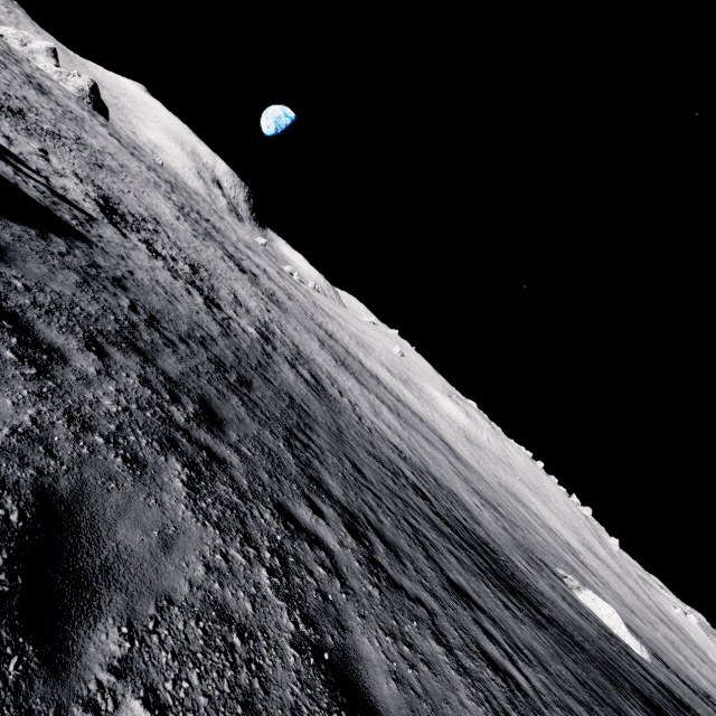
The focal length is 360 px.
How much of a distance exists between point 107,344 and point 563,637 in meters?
15.0

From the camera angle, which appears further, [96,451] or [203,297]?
[203,297]

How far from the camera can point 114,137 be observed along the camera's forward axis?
60.8 m

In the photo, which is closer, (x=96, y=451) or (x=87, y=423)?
(x=96, y=451)

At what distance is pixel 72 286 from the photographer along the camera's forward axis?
673 cm

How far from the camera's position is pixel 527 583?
15727 millimetres

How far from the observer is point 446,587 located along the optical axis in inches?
285

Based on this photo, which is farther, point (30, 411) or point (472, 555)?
point (472, 555)

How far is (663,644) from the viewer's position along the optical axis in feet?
146

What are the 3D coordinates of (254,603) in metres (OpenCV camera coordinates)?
(-0.90, 2.13, 3.10)

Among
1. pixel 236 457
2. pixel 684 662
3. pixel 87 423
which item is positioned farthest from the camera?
pixel 684 662

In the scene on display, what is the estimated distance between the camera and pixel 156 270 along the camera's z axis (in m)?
15.0

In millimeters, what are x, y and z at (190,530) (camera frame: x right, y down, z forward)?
(-1548, 1599, 3312)

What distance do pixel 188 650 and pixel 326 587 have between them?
207 cm

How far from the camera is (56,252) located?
313 inches

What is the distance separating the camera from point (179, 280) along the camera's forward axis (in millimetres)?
16812

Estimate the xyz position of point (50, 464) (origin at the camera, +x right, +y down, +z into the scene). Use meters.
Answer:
(-2.42, 0.84, 2.82)

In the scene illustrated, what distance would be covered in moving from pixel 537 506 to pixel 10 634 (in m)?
73.6

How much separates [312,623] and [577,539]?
7812cm

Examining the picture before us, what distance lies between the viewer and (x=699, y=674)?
46281 millimetres

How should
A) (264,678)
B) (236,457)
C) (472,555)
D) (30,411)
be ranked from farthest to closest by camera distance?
(472,555) → (236,457) → (30,411) → (264,678)

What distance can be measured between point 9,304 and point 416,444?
2817 centimetres

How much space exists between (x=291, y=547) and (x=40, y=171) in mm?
18866
